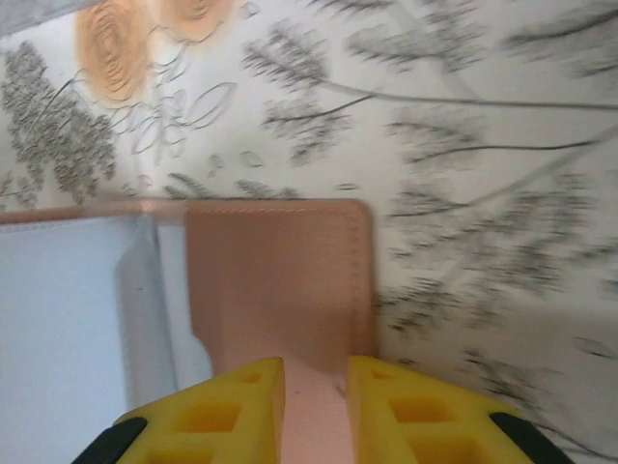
(1) From the camera, how far is the surface at (462,326)?
Solution: 82 mm
(2) Estimate the camera's range to the surface at (153,46).
Solution: 114 mm
(3) Find the depth of the surface at (242,219).
Solution: 108 mm
(4) How far from the camera would you say the surface at (537,30) is?
Solution: 65 mm
(5) please estimate depth for the surface at (586,143)
Solution: 64 mm
(6) The surface at (274,363) — depth?
Solution: 85 mm
